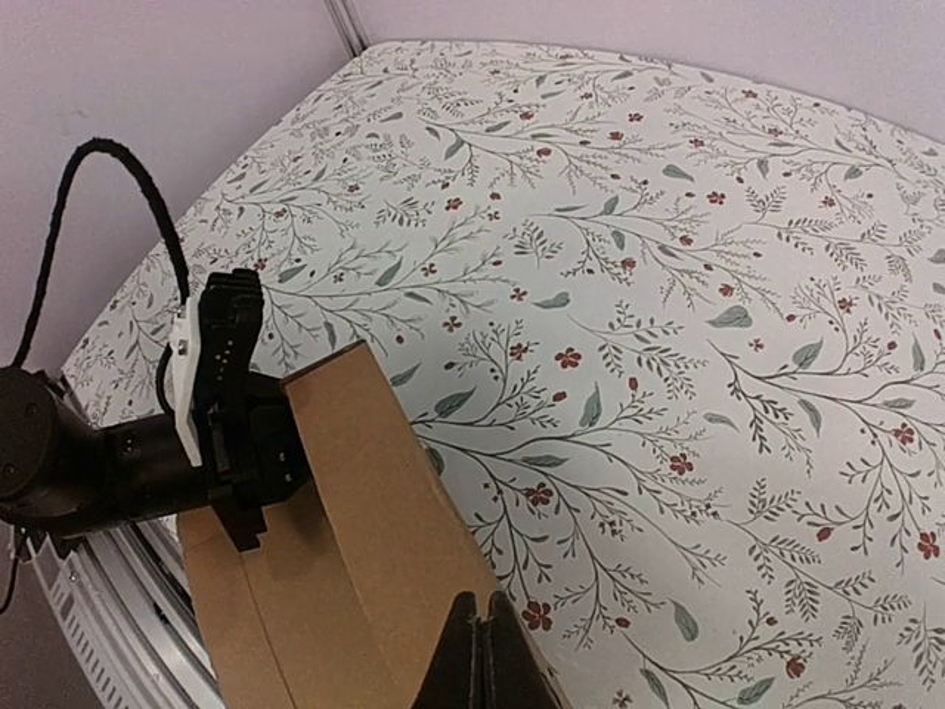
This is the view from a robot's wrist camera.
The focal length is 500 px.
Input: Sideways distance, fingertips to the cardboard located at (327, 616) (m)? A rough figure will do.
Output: left: 0.08 m
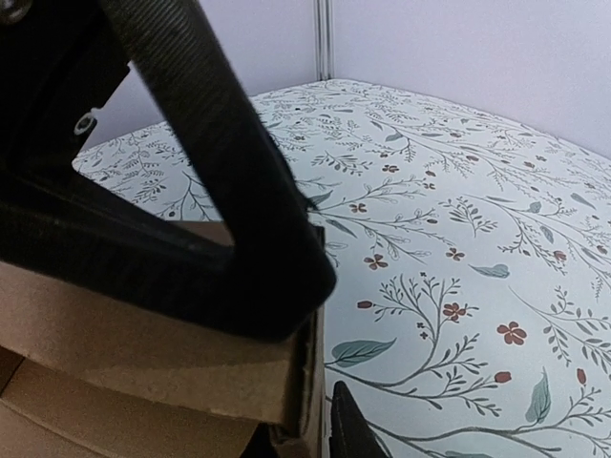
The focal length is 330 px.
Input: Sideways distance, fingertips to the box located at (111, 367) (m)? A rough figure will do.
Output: left: 0.04 m
